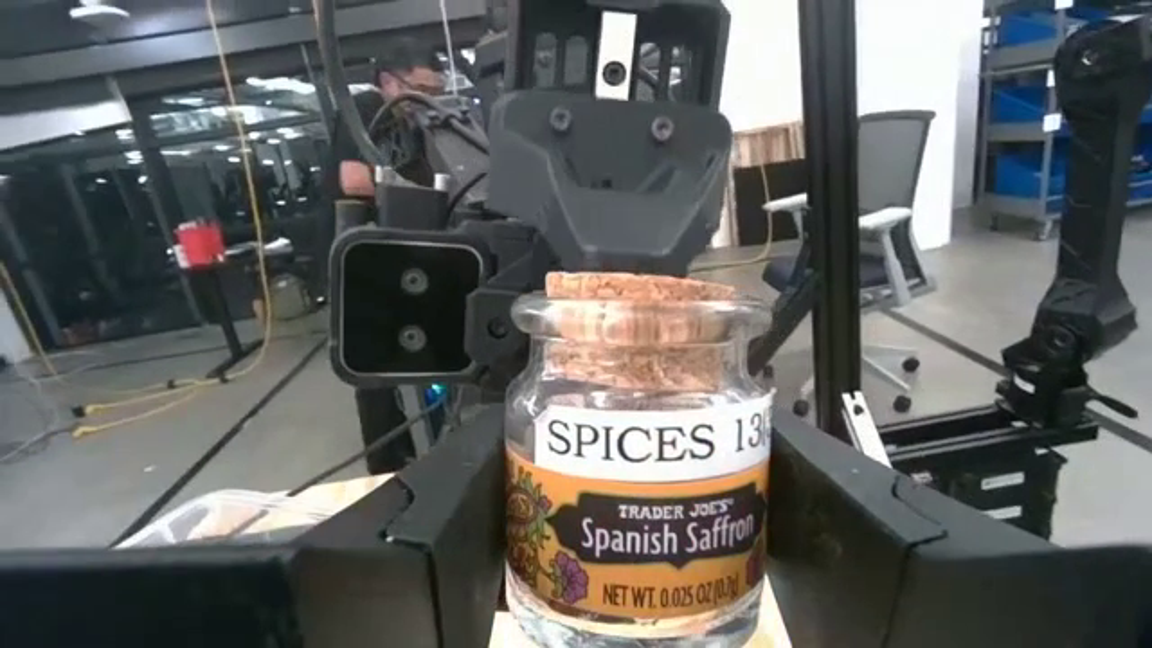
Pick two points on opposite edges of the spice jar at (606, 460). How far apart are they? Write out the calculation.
Physical span ≈ 3.7 cm
Edges: (507, 458), (769, 465)
Span in the image = √((769 − 507)² + (465 − 458)²) = 262 px
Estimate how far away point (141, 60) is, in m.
4.355
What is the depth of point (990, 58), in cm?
433.3
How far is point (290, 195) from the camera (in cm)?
464.3
